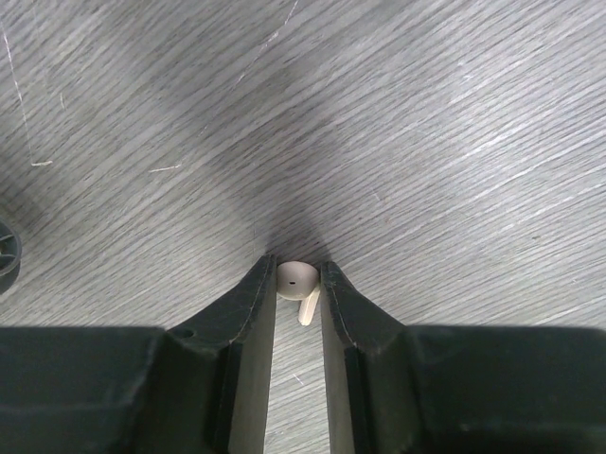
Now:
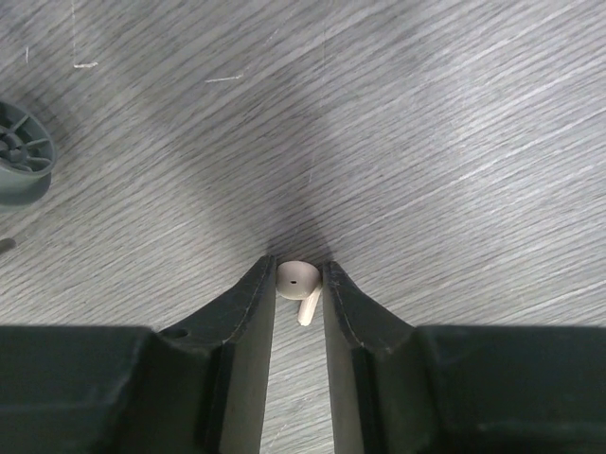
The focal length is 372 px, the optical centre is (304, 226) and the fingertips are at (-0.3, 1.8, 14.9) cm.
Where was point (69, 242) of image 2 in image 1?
[47, 309]
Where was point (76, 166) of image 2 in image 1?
[44, 246]
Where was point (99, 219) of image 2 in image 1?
[71, 289]
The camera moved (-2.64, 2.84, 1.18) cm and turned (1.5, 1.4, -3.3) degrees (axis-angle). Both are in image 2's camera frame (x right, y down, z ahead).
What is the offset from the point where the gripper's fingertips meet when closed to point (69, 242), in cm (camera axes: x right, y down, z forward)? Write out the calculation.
Match in image 1: (47, 309)
Lens distortion: small
Corrected for the turn = (47, 309) rotated by (-1.5, -1.4, 3.3) degrees = (27, 305)
Shift in y = 305 − 242 = 63 px
Pixels from centre = 305 − 226 = 79 px
Depth = (focal length × move down − pixels from centre × move ahead) / shift = (372 × 2.84 − 79 × 1.18) / 63 = (1056.48 − 93.22) / 63 = 963.26 / 63 = 15.3 cm
Right of the camera = (x − centre x) × depth / focal length = (69 − 304) × 15.3 / 372 = -9.7 cm
Down from the camera = (y − centre y) × depth / focal length = (242 − 226) × 15.3 / 372 = 0.7 cm
From the fingertips = (right, down, depth) − fingertips = (-9.7, 0.7, 15.3) − (-0.3, 1.8, 14.9) = (-9.4, -1.1, 0.4) cm
Is that point where the fingertips would close? no
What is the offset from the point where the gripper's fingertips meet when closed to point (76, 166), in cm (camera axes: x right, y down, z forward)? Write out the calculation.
Match in image 1: (44, 246)
Lens distortion: small
Corrected for the turn = (44, 246) rotated by (-1.5, -1.4, 3.3) degrees = (29, 241)
Shift in y = 241 − 166 = 75 px
Pixels from centre = 241 − 226 = 15 px
Depth = (focal length × move down − pixels from centre × move ahead) / shift = (372 × 2.84 − 15 × 1.18) / 75 = (1056.48 − 17.7) / 75 = 1038.78 / 75 = 13.9 cm
Right of the camera = (x − centre x) × depth / focal length = (76 − 304) × 13.9 / 372 = -8.5 cm
Down from the camera = (y − centre y) × depth / focal length = (166 − 226) × 13.9 / 372 = -2.2 cm
From the fingertips = (right, down, depth) − fingertips = (-8.5, -2.2, 13.9) − (-0.3, 1.8, 14.9) = (-8.2, -4.0, -1.0) cm
Is that point where the fingertips would close? no
